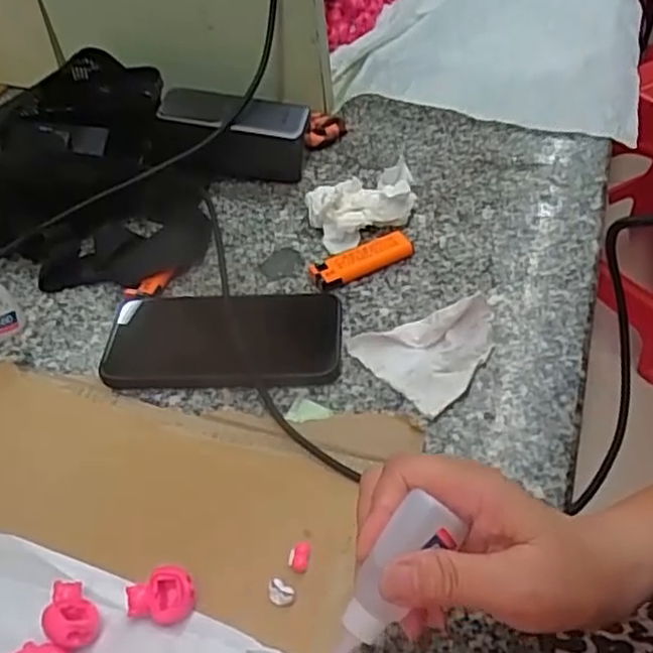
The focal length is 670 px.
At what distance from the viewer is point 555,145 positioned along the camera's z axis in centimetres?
62.0

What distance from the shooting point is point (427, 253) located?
0.532 m

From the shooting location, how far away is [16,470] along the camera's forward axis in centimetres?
41.1

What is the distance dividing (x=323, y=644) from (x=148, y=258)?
1.096ft

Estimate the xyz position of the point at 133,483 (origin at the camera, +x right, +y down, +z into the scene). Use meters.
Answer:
(-0.116, 0.094, 0.405)

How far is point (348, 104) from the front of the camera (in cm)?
69.3

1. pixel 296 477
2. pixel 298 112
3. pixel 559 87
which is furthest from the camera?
pixel 559 87

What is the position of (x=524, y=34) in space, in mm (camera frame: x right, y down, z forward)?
(226, -333, 769)

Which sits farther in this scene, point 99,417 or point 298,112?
point 298,112

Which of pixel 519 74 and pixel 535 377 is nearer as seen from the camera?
pixel 535 377

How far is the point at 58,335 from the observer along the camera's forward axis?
0.507 m

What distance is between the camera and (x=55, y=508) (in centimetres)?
39.1

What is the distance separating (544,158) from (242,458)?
1.289 feet

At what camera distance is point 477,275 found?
51.1cm

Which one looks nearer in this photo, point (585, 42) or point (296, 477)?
point (296, 477)

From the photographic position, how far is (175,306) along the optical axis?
48.6 centimetres

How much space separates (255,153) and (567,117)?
0.305 metres

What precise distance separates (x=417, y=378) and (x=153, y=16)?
48.5 centimetres

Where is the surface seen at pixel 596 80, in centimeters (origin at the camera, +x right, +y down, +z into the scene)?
(28.2, -25.8, 70.6)

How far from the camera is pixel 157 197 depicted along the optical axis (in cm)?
59.5

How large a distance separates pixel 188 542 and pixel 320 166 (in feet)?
1.247

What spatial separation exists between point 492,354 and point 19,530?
30.8 cm

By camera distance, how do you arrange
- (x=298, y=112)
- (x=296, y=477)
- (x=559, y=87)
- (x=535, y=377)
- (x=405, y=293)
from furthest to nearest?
(x=559, y=87) → (x=298, y=112) → (x=405, y=293) → (x=535, y=377) → (x=296, y=477)
